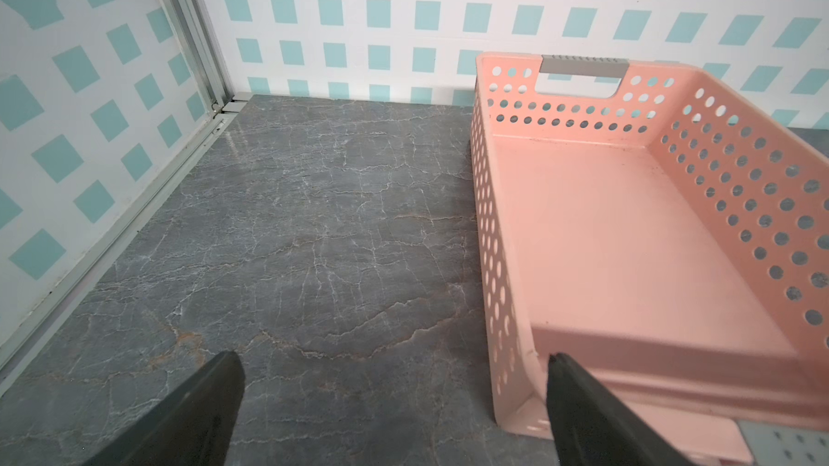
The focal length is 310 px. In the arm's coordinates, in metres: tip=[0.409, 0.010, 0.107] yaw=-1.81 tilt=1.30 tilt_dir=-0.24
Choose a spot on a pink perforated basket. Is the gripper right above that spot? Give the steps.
Pink perforated basket: pixel (652, 203)
Going straight down, the gripper lands at: (387, 451)
Gap right in the image ~ 0.240 m
Gap up in the image ~ 0.165 m
Image right, in the arm's axes = (cos(yaw), sin(yaw)) = (cos(-1.81), sin(-1.81)) = (-0.237, -0.972)
Image up, in the arm's axes = (-sin(yaw), cos(yaw)) = (0.972, -0.237)
Move = gap right * image right + gap up * image up = 0.240 * (-0.237, -0.972) + 0.165 * (0.972, -0.237) = (0.104, -0.272) m
Target = tip + move = (0.409, 0.010) + (0.104, -0.272) = (0.513, -0.262) m
Distance to move = sqrt(0.104**2 + (-0.272)**2) = 0.291 m
Lined up (within 0.02 m)? 0.291 >= 0.02, so no
